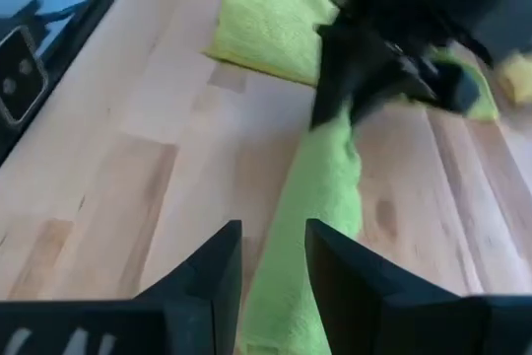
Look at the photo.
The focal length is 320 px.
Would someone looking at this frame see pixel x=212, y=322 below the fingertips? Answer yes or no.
yes
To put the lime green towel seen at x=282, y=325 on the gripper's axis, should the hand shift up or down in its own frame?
down
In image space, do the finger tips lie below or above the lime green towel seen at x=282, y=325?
above
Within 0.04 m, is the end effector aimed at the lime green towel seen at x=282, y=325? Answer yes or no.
no
